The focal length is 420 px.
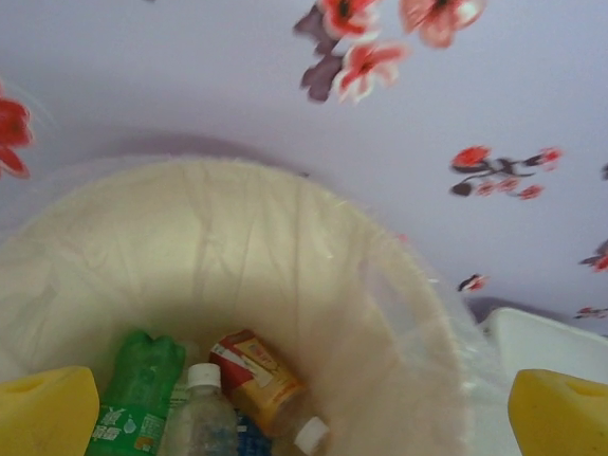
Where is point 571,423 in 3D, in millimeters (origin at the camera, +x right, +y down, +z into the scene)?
(48, 35, 73)

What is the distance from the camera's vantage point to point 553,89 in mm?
345

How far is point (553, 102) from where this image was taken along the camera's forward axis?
355 millimetres

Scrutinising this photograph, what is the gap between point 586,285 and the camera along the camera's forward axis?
1.975ft

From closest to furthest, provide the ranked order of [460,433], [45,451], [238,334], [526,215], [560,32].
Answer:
[45,451], [460,433], [560,32], [238,334], [526,215]

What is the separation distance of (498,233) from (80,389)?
1.605 ft

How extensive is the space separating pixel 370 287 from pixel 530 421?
0.22 m

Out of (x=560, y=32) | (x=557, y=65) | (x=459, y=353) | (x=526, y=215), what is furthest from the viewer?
(x=526, y=215)

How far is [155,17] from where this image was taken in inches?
10.81

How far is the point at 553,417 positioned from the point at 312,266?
267 mm

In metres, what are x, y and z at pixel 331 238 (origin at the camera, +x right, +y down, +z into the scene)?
(0.021, 0.008, 0.317)

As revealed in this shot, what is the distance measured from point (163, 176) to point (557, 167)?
0.37 meters

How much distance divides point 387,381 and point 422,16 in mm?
258

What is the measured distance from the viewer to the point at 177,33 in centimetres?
28.3

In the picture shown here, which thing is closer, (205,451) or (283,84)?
(283,84)

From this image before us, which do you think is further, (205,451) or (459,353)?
(205,451)

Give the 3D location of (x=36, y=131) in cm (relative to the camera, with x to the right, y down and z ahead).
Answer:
(-21.8, -7.8, 33.3)

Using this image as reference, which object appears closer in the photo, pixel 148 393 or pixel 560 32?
pixel 560 32

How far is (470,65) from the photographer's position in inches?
12.66

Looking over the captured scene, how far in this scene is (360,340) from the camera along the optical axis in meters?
0.33

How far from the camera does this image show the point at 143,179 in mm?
267

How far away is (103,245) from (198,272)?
0.333ft

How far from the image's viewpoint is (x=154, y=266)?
1.096 feet
